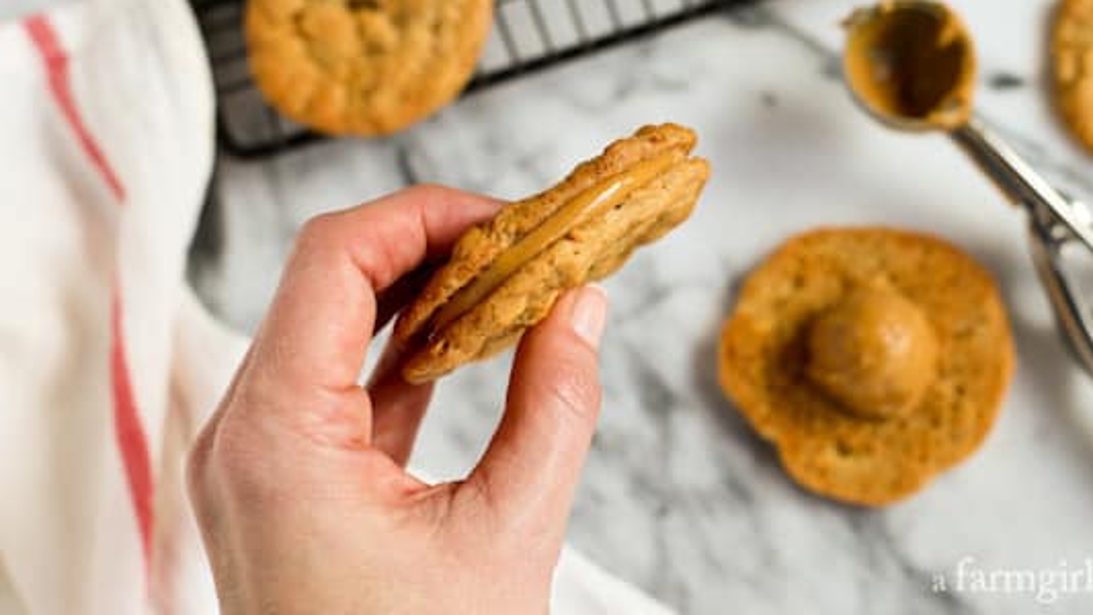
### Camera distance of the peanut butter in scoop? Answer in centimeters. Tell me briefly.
About 54.2 centimeters.

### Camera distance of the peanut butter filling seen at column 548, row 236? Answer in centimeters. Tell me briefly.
About 38.5 centimeters.

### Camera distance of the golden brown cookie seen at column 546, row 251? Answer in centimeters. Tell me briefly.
About 38.6 centimeters.

